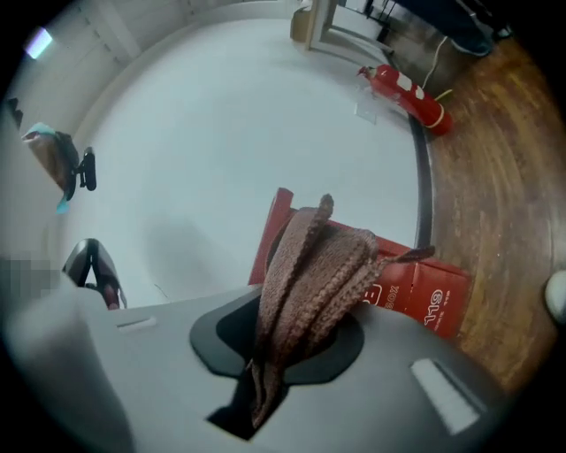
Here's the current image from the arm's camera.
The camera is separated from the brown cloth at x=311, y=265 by 7 cm.
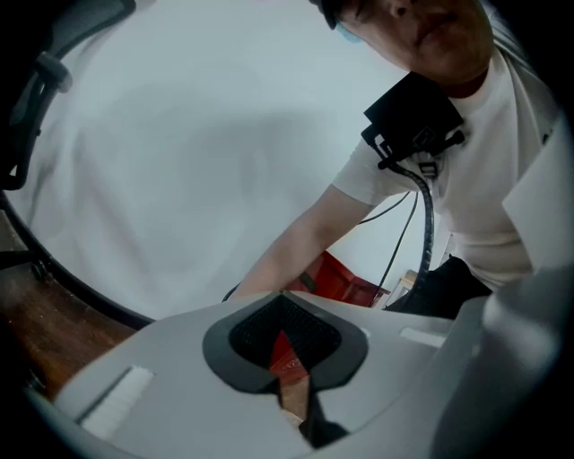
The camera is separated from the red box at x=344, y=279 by 23 cm.
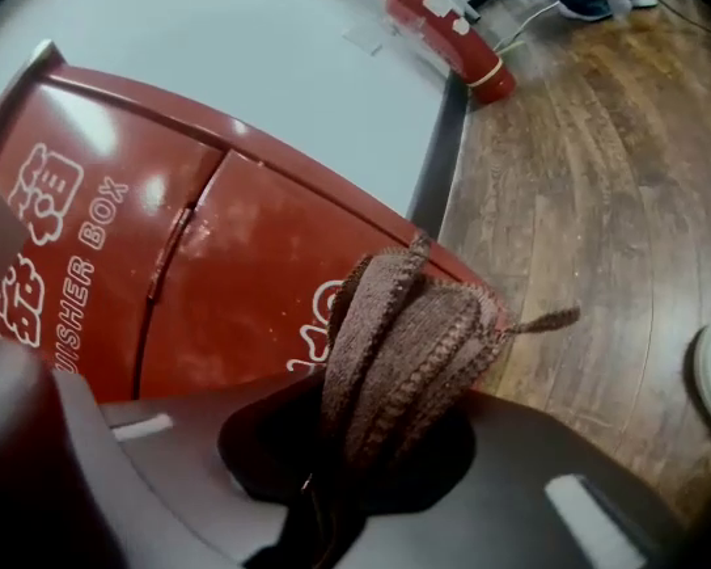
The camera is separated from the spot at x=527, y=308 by 19 cm.
